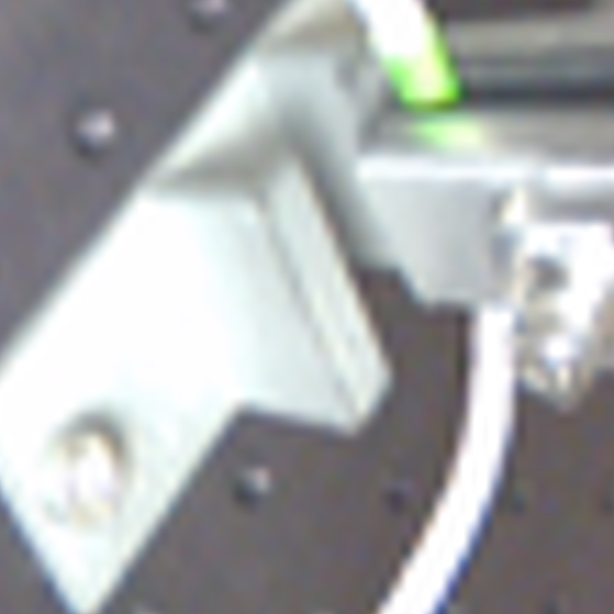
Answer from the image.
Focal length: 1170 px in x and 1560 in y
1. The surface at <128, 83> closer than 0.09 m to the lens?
Nope.
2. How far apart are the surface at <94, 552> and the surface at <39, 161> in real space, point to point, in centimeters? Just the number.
4.0
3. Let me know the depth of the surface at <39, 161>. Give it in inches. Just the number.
5.8
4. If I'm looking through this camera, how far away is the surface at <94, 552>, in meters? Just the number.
0.153
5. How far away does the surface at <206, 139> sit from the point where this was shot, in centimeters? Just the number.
16.0
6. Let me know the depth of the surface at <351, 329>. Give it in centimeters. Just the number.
15.0
